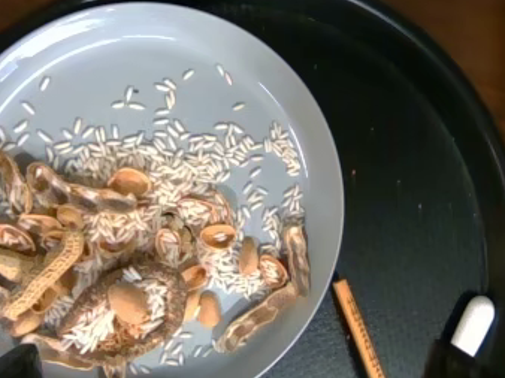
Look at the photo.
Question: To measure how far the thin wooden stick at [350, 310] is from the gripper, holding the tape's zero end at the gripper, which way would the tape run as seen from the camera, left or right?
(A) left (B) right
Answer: (B) right

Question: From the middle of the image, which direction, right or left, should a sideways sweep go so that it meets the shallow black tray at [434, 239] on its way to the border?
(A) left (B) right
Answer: (B) right

